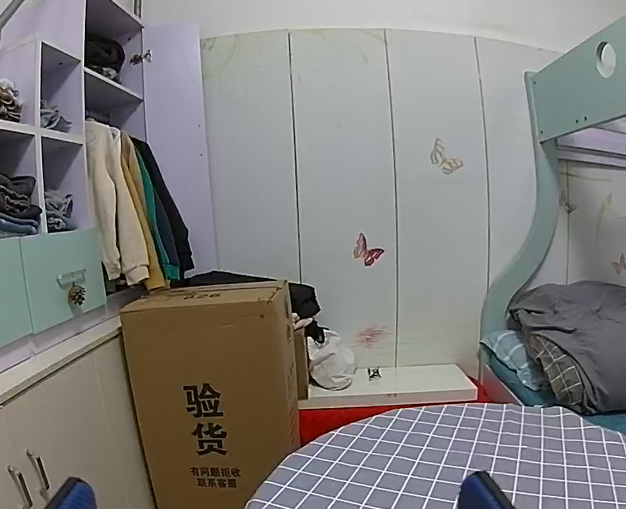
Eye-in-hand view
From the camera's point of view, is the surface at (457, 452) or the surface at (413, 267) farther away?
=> The surface at (413, 267)
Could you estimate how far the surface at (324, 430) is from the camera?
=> 1.51 m
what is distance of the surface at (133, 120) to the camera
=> 1.72 m
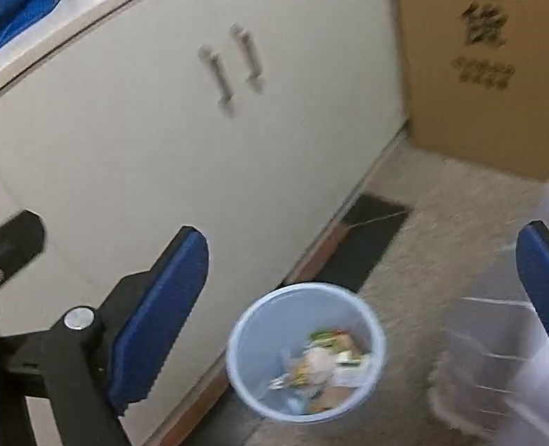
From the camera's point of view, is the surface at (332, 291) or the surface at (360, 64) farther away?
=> The surface at (360, 64)
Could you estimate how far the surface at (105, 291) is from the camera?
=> 0.63 m
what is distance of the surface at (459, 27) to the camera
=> 0.83 m
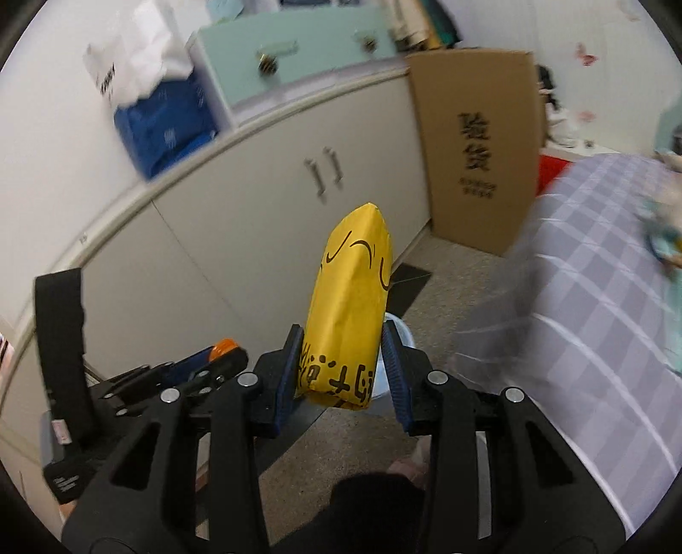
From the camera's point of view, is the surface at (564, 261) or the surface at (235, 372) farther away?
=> The surface at (235, 372)
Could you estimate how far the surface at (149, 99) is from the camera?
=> 0.38 m
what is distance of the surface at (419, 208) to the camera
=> 1.08 m
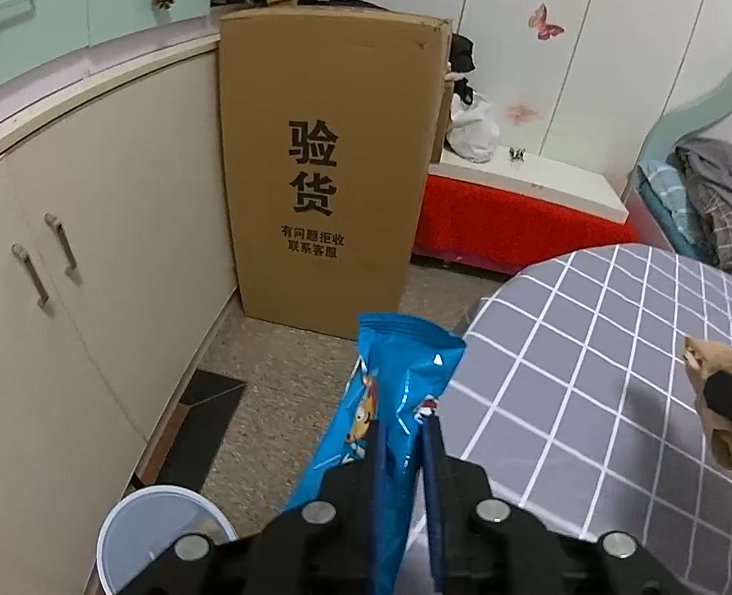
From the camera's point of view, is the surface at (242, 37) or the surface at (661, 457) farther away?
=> The surface at (242, 37)
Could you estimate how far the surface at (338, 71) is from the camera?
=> 0.69 m
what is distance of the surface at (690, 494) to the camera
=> 0.15 m
